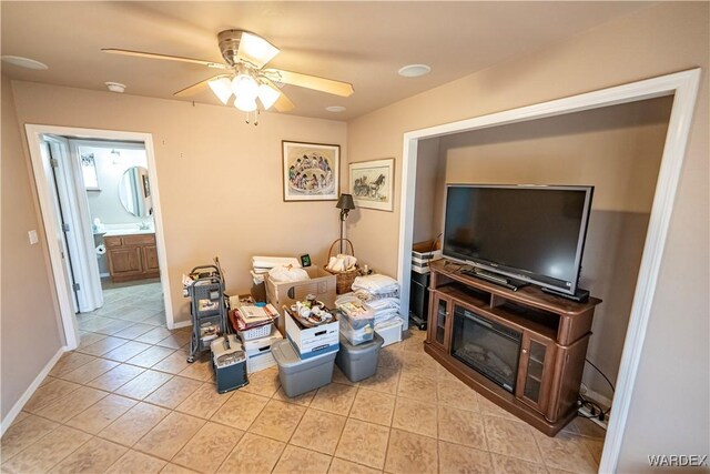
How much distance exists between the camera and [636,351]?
4.66 ft

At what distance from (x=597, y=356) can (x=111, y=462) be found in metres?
3.27

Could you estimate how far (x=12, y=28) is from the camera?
1473 millimetres

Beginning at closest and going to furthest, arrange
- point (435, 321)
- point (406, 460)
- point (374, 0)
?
point (374, 0) → point (406, 460) → point (435, 321)

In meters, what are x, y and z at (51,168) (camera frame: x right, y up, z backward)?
(-3.24, 0.73, -3.03)

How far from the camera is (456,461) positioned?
1.68 m

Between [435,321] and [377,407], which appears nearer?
[377,407]

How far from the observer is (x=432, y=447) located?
1.77 meters

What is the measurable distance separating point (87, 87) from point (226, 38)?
1860 mm

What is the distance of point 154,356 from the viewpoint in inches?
104

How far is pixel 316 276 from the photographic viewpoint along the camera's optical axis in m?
3.22

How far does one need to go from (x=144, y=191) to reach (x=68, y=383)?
3.54 m

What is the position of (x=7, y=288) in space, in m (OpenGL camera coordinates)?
(-2.45, -0.36, -2.00)

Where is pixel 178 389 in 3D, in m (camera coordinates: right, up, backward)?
(-1.40, -1.20, -2.24)

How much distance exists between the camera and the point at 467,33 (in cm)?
153

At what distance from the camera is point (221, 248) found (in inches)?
129

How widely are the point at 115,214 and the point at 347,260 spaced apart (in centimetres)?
431

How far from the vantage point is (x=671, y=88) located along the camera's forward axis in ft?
4.12

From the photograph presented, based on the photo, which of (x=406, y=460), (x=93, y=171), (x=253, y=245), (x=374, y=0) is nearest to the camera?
(x=374, y=0)

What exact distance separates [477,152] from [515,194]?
102 cm

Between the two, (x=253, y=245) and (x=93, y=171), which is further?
(x=93, y=171)

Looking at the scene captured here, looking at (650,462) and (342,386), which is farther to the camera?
(342,386)

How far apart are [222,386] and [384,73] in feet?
8.78
